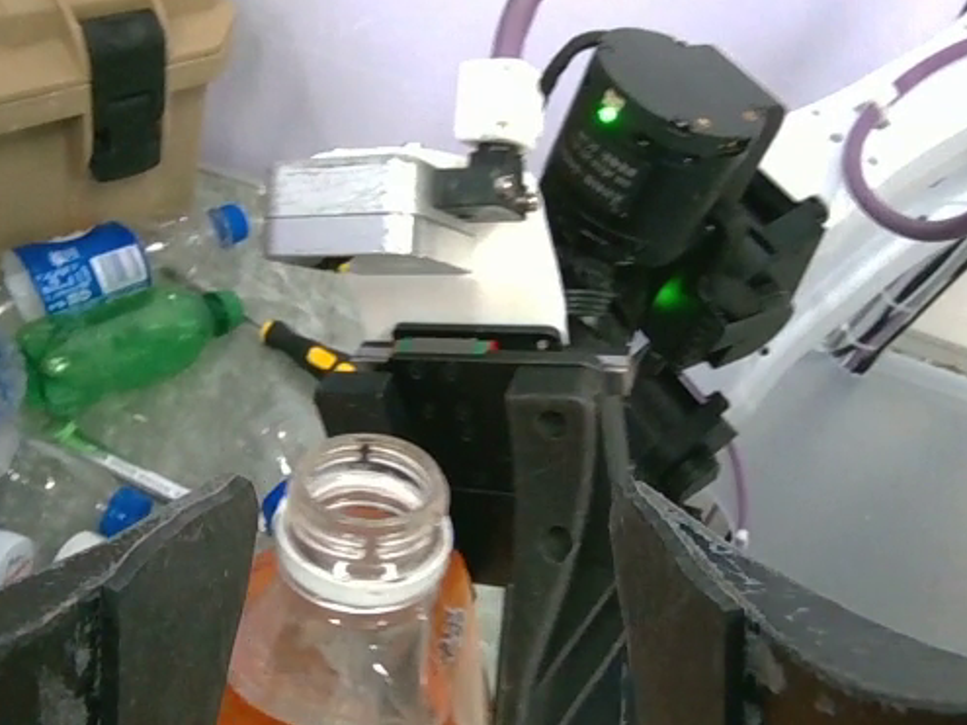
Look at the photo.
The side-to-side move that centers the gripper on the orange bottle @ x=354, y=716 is 13 mm to the left.
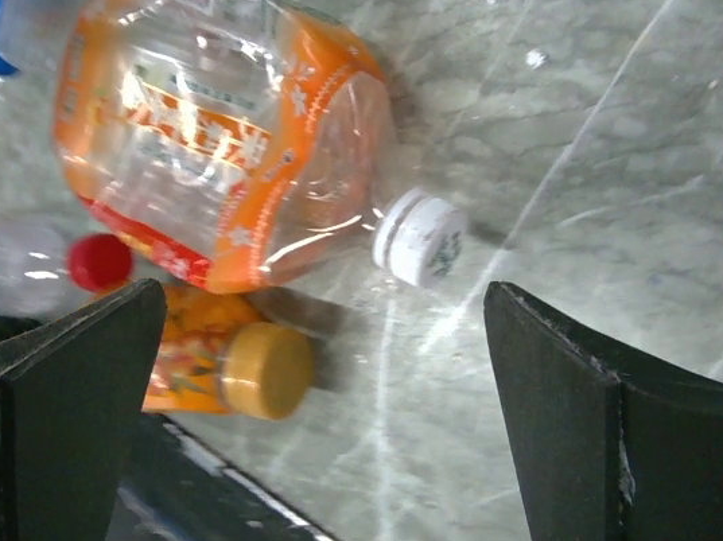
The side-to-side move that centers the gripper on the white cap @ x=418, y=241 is 27 mm to the right.
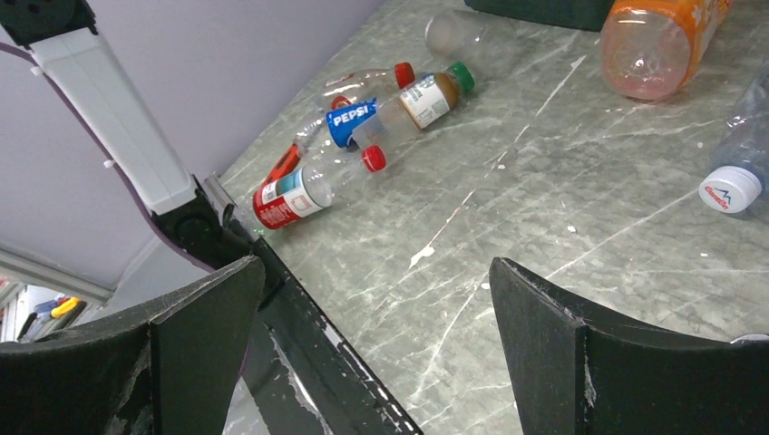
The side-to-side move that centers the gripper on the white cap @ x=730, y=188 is 246 mm to the right.
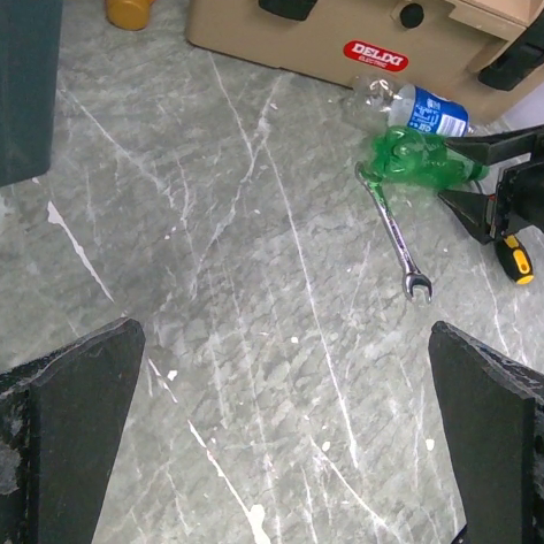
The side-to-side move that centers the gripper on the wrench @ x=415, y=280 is 121 mm to the right.
